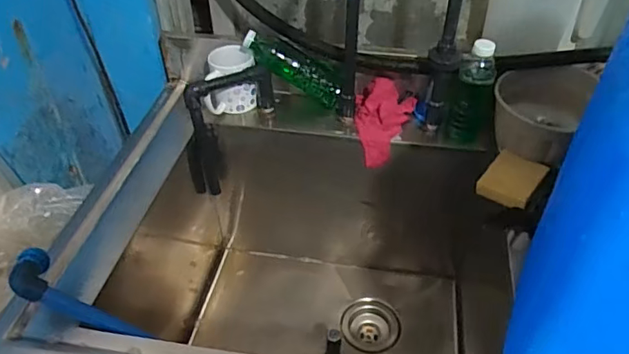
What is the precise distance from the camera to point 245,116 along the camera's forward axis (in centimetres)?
94.5

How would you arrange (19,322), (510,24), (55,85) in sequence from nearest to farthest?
(19,322) < (510,24) < (55,85)

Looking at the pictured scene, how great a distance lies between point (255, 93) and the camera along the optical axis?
3.059 ft

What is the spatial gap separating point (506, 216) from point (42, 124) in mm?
805

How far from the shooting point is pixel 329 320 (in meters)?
1.014

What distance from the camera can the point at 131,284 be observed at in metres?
0.741

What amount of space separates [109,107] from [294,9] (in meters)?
0.446

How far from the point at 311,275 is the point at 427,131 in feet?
1.352

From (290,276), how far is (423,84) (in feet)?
1.604

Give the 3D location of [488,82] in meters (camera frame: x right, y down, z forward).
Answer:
(0.275, -0.150, 0.797)

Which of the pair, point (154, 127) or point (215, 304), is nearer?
point (154, 127)

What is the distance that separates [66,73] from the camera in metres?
0.964

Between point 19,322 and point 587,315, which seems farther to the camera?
point 19,322

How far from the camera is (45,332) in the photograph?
1.995 ft

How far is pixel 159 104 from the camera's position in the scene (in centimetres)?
95.7

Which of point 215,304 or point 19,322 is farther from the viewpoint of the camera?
point 215,304

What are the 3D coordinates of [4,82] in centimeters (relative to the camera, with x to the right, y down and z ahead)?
(-49.5, -15.1, 82.9)

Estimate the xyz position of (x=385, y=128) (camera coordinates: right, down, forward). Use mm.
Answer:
(124, -85, 886)

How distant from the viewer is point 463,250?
100.6 centimetres

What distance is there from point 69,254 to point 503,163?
25.48 inches

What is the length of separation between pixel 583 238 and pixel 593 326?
8.6 centimetres

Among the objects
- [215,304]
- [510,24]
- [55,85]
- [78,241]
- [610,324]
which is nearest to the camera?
[610,324]

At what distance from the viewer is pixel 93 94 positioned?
3.452ft
